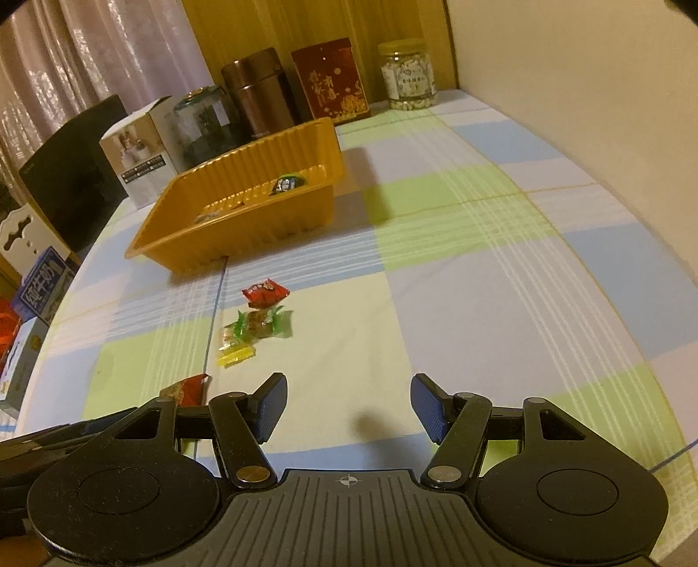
Check whether point column 490, row 90 lies at a greater depth than point column 351, row 378. Write 1 for yes and 0 for no.
Answer:
1
Can you tell how far point column 352, row 21 is from the camera?
Answer:
Around 465 mm.
Check if point column 291, row 460 is closer to camera than point column 298, row 105. Write 1 for yes and 0 for no.
Answer:
1
How far is it from point column 423, row 316 over to point column 490, row 90?
Answer:
Around 512 mm.
What depth does the camera see point column 423, row 316 at?
Answer:
Around 244 mm.
what is distance of point column 614, row 275 to the camera
Answer:
Around 215 mm.
